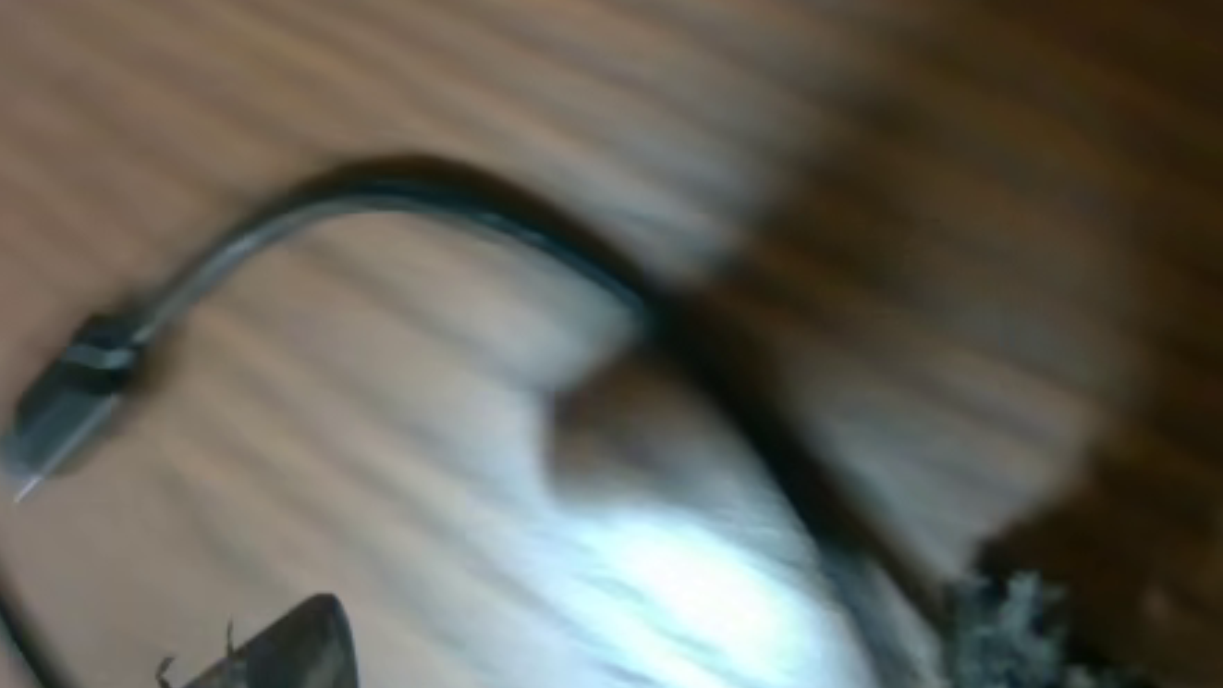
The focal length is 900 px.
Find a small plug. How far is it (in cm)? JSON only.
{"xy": [67, 409], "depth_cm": 14.4}
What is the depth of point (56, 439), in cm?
14.8
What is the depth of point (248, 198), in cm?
11.9
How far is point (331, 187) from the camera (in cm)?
11.3
